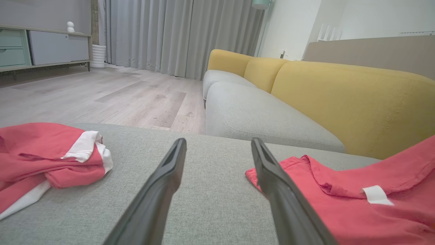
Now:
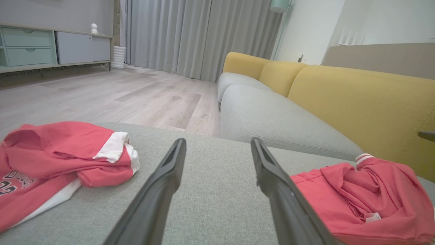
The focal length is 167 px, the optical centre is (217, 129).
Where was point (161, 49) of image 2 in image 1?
[144, 47]
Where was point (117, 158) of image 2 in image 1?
[86, 158]
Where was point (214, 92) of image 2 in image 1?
[199, 90]
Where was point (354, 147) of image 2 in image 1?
[333, 138]
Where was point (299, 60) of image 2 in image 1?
[281, 56]
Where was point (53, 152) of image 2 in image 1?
[19, 154]
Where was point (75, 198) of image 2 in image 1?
[44, 200]
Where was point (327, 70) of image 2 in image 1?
[307, 66]
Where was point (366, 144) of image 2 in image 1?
[343, 135]
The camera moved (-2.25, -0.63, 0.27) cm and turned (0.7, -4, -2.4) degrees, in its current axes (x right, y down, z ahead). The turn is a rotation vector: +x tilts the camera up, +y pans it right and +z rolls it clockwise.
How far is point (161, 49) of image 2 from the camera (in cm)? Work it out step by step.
Same point in image 1: (144, 47)
Lens distortion: small
Corrected for the turn = (144, 47) rotated by (-0.7, 4, 2.4) degrees = (161, 49)
Parallax in x = 161 - 161 = 0 px, too small to triangulate
Depth by eye ≈ 340.2 cm
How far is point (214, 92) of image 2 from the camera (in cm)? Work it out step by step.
Same point in image 1: (199, 90)
Lens distortion: small
Corrected for the turn = (199, 90) rotated by (-0.7, 4, 2.4) degrees = (212, 92)
Parallax in x = 212 - 214 = -2 px, too small to triangulate
Depth by eye ≈ 266.9 cm
